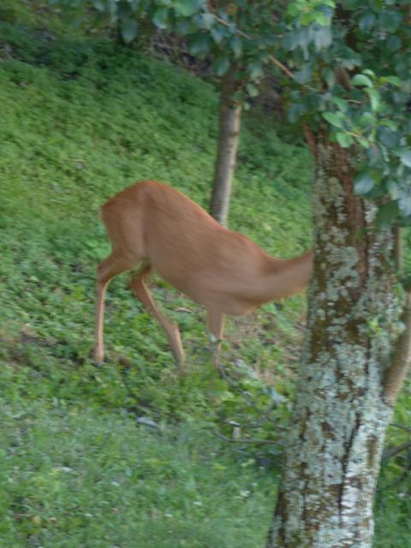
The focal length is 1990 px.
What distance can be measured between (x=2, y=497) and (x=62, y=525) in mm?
313

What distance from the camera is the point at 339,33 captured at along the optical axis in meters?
7.38

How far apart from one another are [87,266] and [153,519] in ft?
22.7

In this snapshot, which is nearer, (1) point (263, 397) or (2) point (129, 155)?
(1) point (263, 397)

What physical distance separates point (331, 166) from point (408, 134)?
169 cm

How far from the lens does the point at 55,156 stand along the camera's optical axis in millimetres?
19531

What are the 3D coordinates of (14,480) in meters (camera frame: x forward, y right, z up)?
(9.77, -0.94, -1.01)

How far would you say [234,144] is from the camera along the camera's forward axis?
1781cm

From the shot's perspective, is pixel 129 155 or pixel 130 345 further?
pixel 129 155

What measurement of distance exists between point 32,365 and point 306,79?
6.97 metres

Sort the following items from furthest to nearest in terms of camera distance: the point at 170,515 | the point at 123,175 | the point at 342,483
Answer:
the point at 123,175
the point at 170,515
the point at 342,483

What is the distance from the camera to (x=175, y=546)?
9.32m

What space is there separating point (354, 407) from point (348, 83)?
1.45 metres

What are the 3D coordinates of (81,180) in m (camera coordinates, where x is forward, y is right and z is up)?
(19.34, -1.20, 0.91)

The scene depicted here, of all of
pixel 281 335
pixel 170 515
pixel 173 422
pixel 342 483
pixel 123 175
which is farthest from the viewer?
pixel 123 175

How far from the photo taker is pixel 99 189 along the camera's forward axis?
19.2m

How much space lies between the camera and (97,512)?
968 cm

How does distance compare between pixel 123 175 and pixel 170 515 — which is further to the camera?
pixel 123 175

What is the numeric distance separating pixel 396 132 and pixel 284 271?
7064 millimetres

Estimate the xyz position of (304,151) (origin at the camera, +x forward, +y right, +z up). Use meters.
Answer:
(25.22, 1.25, 1.56)

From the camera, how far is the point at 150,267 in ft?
51.2

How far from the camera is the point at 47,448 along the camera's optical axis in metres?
10.6

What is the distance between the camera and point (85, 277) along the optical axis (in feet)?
53.2
